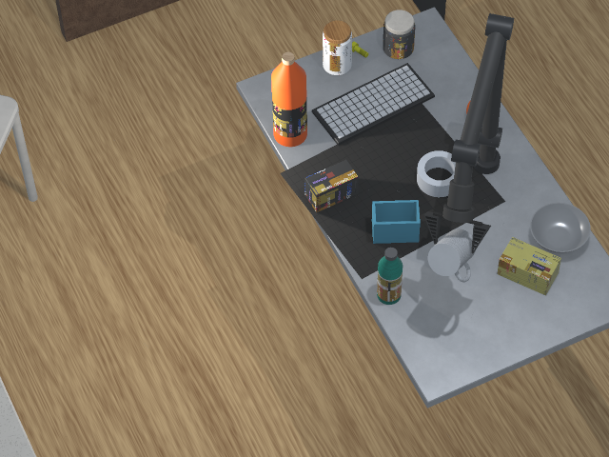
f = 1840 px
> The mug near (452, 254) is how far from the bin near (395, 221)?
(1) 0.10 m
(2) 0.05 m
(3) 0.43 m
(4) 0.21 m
3
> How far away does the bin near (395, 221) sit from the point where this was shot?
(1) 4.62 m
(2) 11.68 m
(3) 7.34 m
1
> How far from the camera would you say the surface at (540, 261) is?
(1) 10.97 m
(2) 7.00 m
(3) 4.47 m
3
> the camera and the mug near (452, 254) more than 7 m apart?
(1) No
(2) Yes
1
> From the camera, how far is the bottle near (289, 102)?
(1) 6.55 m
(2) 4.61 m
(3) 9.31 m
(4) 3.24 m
2
